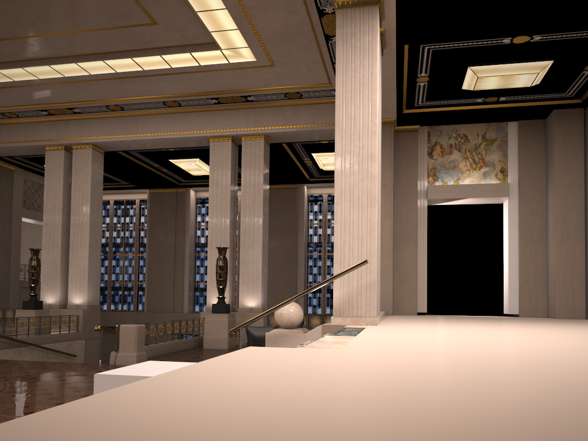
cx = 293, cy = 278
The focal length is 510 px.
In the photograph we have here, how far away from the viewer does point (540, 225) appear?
44.7ft

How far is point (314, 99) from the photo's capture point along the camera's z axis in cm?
1481

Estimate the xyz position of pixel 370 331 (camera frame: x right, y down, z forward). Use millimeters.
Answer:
(990, 685, 6535)

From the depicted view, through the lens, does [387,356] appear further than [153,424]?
Yes

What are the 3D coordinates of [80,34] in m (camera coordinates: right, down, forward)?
(-4.96, -5.66, 11.74)

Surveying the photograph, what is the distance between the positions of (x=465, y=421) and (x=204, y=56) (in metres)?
12.6

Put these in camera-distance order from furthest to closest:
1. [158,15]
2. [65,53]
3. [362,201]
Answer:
[65,53], [158,15], [362,201]

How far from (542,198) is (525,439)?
13836mm

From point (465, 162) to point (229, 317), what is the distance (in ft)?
25.8

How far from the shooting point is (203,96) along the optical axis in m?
14.7

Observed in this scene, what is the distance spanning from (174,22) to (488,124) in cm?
868

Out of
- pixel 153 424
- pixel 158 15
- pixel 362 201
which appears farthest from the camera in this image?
pixel 158 15

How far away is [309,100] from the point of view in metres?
14.8

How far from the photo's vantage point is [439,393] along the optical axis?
221 cm

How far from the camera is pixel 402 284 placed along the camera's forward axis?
1430 centimetres

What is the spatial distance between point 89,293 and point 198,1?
989 cm

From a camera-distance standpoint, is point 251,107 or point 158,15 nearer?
point 158,15

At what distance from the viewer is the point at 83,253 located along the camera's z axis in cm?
1637

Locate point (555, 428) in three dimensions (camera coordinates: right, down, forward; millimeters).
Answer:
(837, 480, 1619)

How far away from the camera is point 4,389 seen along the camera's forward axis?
7.45 m

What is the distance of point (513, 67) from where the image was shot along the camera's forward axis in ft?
35.6

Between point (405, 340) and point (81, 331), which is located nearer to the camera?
point (405, 340)

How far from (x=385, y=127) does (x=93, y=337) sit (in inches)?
443
